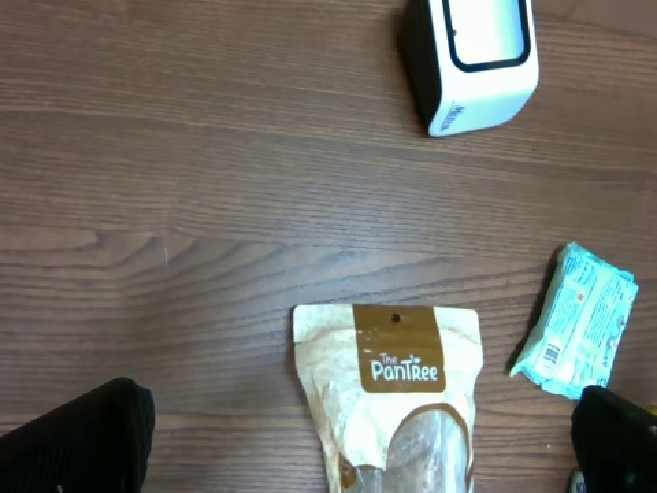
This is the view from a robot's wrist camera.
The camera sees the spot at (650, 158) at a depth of 424 mm.
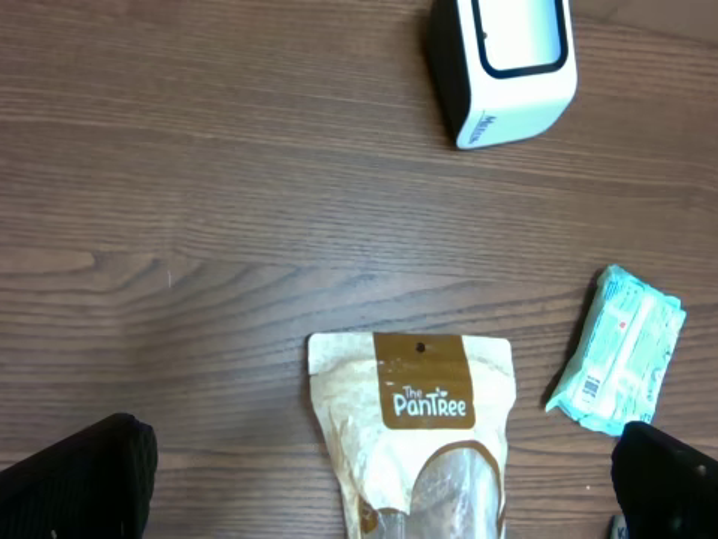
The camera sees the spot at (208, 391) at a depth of 319 mm.
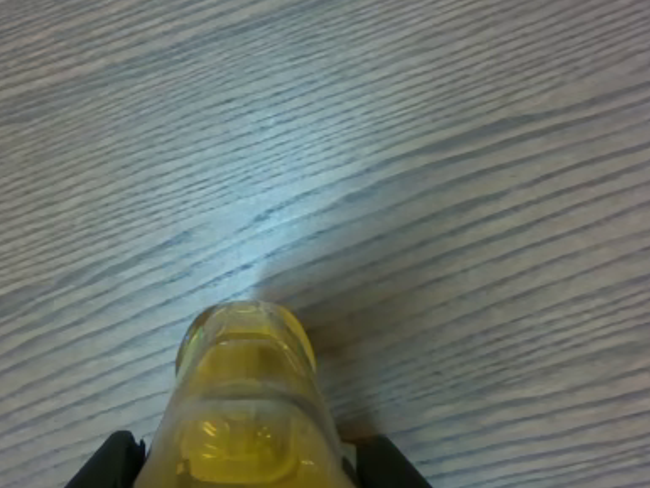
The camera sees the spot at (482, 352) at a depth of 269 mm.
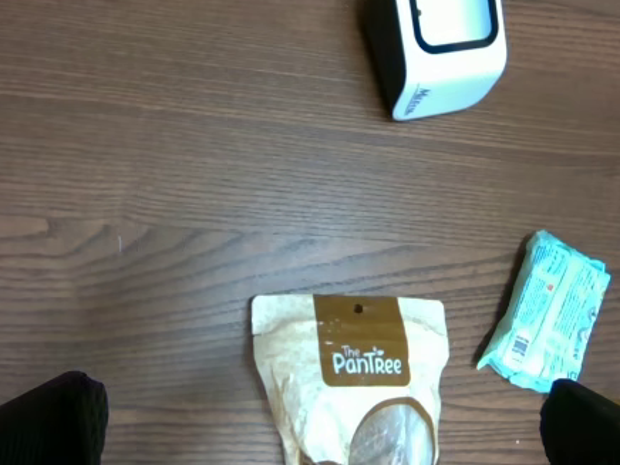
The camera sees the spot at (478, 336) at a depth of 370 mm.
